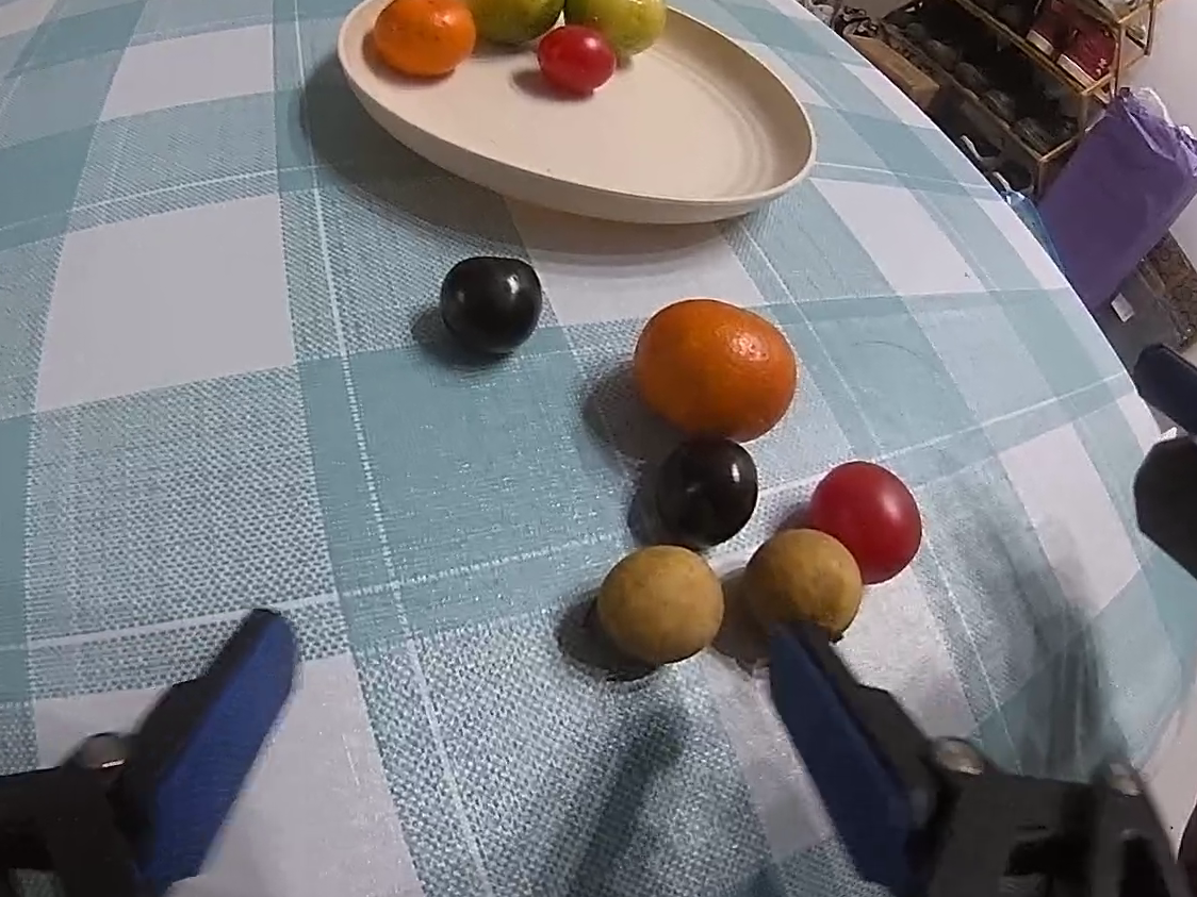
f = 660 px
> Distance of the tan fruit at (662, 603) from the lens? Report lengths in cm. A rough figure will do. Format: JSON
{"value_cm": 12}
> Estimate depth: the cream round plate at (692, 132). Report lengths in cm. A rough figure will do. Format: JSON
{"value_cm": 25}
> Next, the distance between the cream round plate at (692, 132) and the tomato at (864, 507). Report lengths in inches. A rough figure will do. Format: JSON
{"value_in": 7}
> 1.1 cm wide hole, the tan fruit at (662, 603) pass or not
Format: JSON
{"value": false}
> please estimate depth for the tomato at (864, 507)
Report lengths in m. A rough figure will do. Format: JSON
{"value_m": 0.14}
